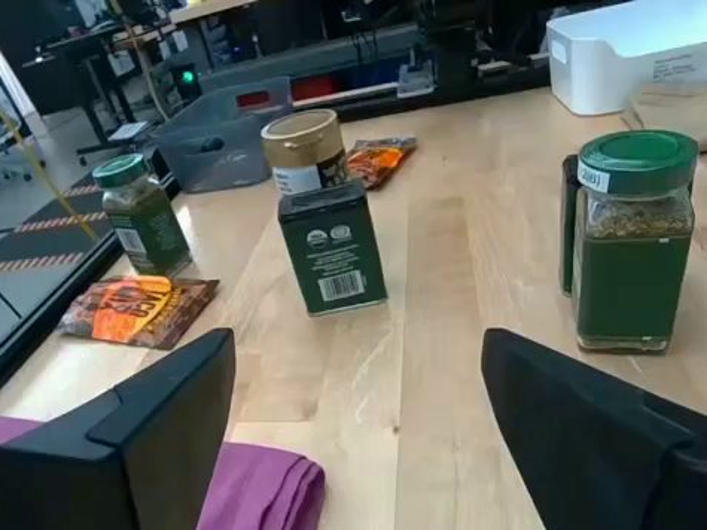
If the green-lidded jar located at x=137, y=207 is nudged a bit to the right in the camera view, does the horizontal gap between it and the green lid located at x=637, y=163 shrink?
yes

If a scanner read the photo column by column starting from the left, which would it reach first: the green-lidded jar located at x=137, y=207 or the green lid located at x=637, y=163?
the green-lidded jar

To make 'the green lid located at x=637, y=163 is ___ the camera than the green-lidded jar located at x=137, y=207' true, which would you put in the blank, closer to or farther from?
closer to

